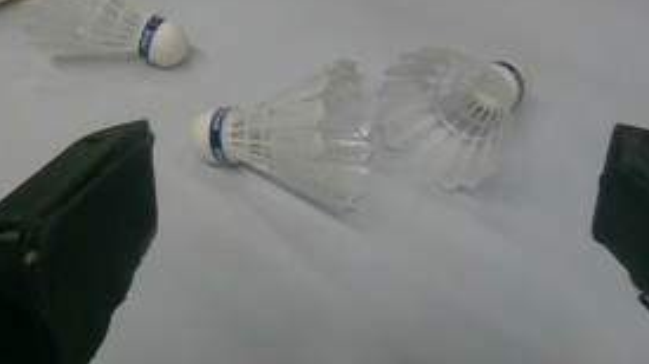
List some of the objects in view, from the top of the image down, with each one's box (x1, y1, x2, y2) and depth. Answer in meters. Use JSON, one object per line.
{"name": "white shuttlecock", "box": [378, 47, 526, 191], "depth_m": 0.260}
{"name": "white shuttlecock", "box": [191, 59, 371, 210], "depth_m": 0.193}

